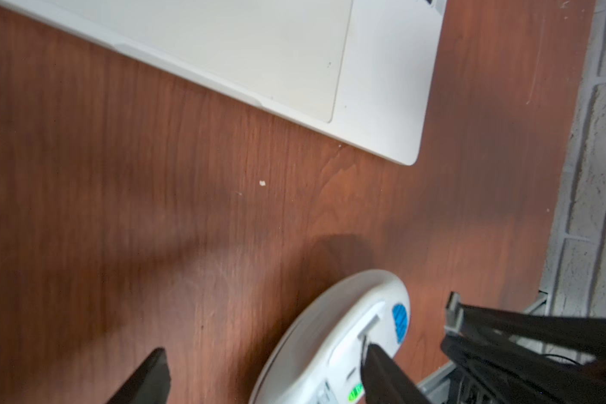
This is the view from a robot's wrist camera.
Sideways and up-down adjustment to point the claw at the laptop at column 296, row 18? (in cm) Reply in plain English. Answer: About 1.2cm right and 9.4cm up.
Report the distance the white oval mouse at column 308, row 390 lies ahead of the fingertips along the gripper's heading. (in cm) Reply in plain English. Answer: 1.5cm ahead.
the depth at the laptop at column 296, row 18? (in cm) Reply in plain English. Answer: Looks like 12.4cm.
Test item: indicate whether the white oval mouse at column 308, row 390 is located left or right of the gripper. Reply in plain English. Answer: Should be right.
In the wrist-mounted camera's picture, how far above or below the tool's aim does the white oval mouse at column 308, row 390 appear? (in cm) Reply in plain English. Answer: 4.4cm down.
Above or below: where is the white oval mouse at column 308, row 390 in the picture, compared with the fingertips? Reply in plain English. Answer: The white oval mouse at column 308, row 390 appears below the fingertips in the picture.
